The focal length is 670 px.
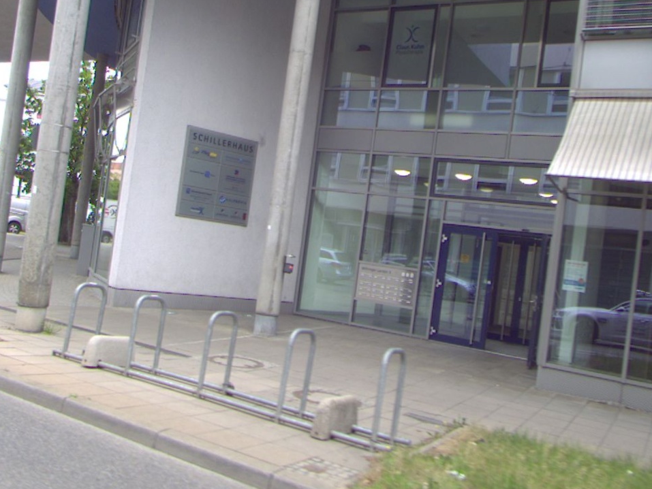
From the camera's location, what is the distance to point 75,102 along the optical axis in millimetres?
8735

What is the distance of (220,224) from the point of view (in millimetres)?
13564

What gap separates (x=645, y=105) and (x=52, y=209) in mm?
7889

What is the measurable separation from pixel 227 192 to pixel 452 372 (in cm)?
588

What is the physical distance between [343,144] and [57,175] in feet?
23.4

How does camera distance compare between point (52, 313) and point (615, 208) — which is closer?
point (52, 313)

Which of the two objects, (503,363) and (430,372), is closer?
(430,372)

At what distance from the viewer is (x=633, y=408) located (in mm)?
9064

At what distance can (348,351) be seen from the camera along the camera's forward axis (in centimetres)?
1080

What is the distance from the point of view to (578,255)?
10.1 meters

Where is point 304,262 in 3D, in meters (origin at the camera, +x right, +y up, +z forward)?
(-0.49, -0.38, 14.80)

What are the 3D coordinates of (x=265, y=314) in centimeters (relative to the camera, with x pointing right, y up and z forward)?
(-100, -111, 1113)

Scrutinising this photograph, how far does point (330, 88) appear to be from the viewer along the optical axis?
636 inches

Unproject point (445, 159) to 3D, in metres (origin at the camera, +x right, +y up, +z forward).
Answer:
(2.38, 1.62, 13.43)

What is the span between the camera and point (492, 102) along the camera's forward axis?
515 inches

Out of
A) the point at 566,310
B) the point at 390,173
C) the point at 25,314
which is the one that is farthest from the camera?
the point at 390,173

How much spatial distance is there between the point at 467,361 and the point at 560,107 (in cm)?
485

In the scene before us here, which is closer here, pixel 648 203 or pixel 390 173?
pixel 648 203

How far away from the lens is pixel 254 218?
1405 cm

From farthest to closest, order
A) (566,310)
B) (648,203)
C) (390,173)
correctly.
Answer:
1. (390,173)
2. (566,310)
3. (648,203)

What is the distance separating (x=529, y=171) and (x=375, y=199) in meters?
3.96

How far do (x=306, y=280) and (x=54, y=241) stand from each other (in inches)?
288

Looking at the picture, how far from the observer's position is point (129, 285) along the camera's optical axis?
12491 millimetres
